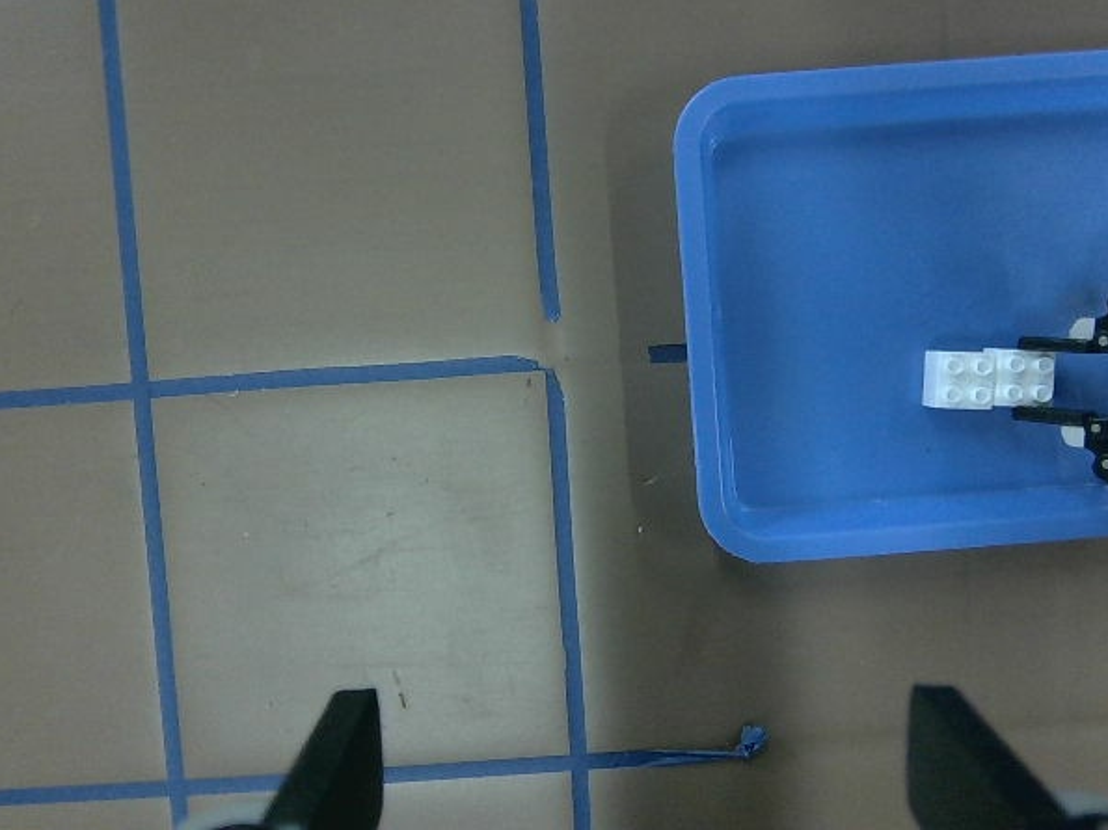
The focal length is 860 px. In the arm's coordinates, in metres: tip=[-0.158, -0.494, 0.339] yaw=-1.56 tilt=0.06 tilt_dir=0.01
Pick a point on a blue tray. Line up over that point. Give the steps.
Blue tray: at (881, 214)
Going straight down, the gripper lands at: (604, 456)
Gap right in the image ≈ 0.162 m
Gap up in the image ≈ 0.138 m
Image right, in the arm's axes = (cos(yaw), sin(yaw)) = (cos(-1.56), sin(-1.56)) = (0.011, -1.000)
Image up, in the arm's axes = (-sin(yaw), cos(yaw)) = (1.000, 0.011)
Move = gap right * image right + gap up * image up = 0.162 * (0.011, -1.000) + 0.138 * (1.000, 0.011) = (0.140, -0.160) m
Target = tip + move = (-0.158, -0.494) + (0.140, -0.160) = (-0.018, -0.654) m
Distance to move = sqrt(0.140^2 + (-0.160)^2) = 0.213 m
Lined up before the move (within 0.02 m)? 0.213 >= 0.02, so no
